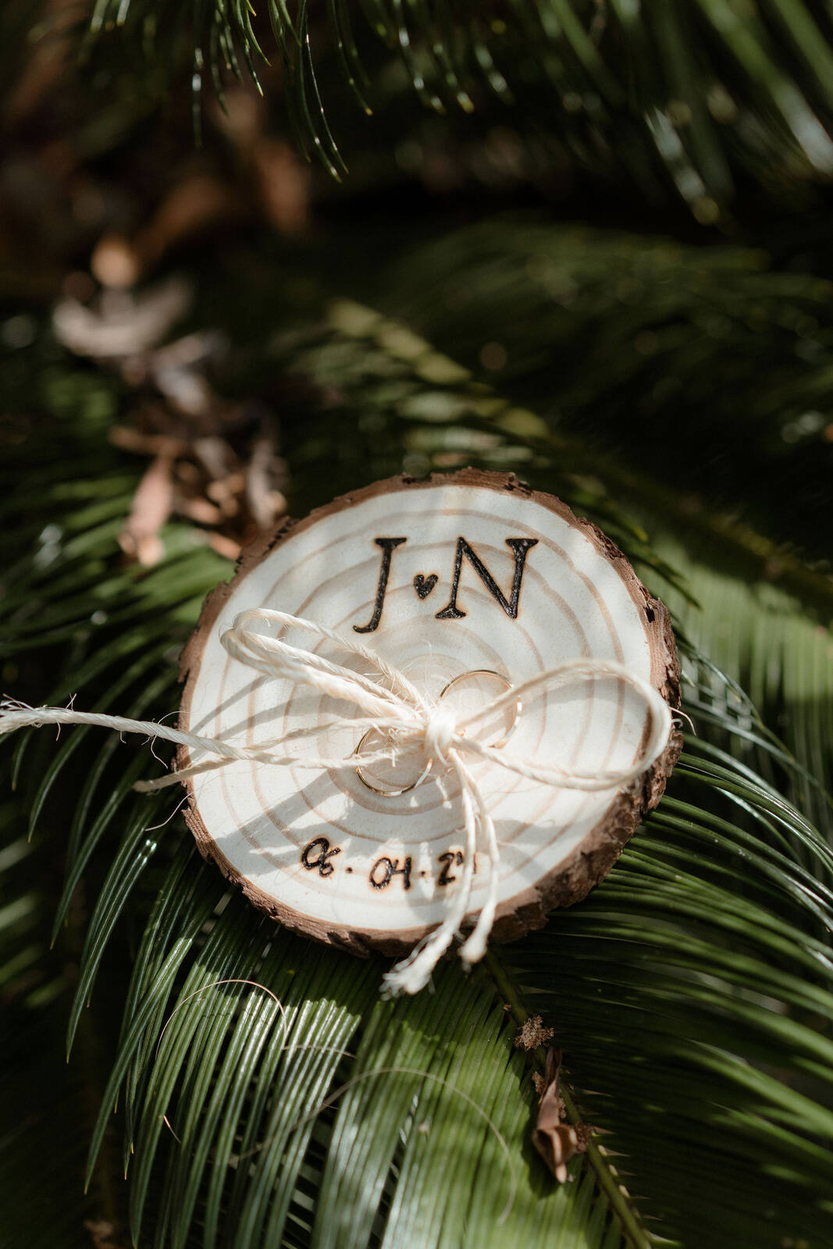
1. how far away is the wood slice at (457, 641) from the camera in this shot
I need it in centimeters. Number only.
24.9
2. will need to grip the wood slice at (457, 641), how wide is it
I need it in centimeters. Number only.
11.0
